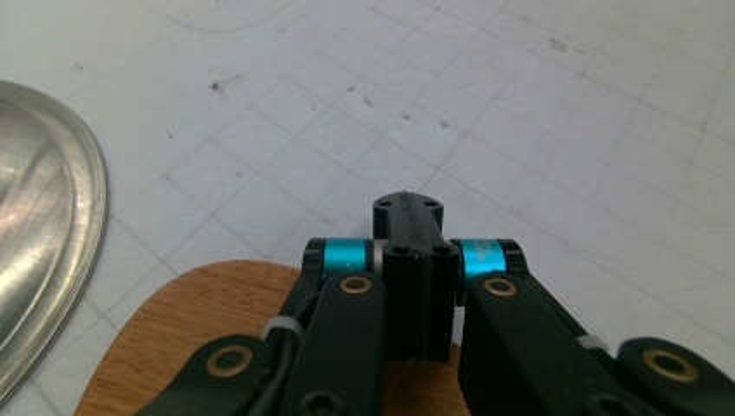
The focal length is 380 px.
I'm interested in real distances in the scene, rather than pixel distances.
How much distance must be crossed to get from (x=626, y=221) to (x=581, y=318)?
3.8 centimetres

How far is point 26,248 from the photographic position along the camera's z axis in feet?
0.340

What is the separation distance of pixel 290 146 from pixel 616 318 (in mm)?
110

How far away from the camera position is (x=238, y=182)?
0.120m

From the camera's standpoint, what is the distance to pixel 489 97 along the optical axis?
14.4cm

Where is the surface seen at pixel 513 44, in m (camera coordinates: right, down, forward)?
(0.064, -0.070, 0.162)

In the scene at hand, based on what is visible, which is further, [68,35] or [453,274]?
[68,35]

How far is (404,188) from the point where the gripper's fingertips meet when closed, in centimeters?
1.5

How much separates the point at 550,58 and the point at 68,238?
7.30 inches

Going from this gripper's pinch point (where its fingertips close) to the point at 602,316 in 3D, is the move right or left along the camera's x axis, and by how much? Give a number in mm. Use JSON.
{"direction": "right", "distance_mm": 53}

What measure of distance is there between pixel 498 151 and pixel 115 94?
14.2cm

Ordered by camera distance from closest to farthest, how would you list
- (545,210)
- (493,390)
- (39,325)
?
1. (493,390)
2. (39,325)
3. (545,210)

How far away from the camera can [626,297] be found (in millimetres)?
104

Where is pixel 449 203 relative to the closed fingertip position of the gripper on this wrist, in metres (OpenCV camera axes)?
(0.016, -0.008, 0.006)

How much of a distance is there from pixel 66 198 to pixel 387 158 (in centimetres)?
10.0

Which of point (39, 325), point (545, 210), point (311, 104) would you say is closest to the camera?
point (39, 325)

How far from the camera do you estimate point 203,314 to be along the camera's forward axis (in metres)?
0.088

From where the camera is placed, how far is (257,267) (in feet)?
0.319

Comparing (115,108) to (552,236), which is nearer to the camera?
(552,236)

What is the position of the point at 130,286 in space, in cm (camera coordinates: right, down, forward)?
(-6.4, 2.2, 10.2)

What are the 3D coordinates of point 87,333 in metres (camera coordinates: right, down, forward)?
(-0.071, 0.033, 0.095)

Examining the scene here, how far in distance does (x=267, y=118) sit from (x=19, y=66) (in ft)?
0.336

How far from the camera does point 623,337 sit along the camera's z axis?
0.098 metres

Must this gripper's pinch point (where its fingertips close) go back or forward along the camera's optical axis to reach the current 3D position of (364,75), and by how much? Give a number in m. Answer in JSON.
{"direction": "forward", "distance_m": 0.036}

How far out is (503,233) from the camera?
0.113 meters

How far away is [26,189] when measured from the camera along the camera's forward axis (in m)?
0.112
